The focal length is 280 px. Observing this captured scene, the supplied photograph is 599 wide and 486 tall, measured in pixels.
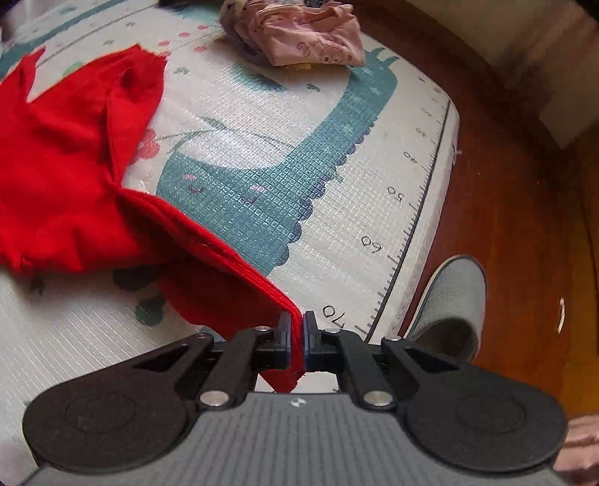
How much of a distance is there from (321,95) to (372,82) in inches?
6.46

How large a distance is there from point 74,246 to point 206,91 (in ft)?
0.913

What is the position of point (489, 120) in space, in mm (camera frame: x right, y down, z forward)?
(651, -439, 690)

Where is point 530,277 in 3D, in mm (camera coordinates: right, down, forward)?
(513, 59, 444)

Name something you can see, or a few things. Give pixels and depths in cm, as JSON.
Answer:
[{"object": "wooden floor", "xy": [524, 224], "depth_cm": 51.1}, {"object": "sleeve", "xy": [224, 261], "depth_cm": 16.0}]

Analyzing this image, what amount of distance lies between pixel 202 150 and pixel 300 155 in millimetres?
122

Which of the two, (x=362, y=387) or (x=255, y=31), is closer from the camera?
(x=362, y=387)

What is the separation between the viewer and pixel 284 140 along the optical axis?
34.3 cm

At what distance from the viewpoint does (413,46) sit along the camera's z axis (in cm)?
73.1

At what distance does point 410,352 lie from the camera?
80 mm

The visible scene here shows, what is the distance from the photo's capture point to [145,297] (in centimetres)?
22.6

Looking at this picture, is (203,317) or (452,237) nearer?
(203,317)

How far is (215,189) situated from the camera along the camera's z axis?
288 mm

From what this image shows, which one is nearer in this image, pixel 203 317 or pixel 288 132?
pixel 203 317

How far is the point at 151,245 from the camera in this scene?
21.4cm

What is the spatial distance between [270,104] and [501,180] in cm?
57.6

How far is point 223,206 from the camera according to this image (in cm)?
28.3

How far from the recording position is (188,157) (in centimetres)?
29.2
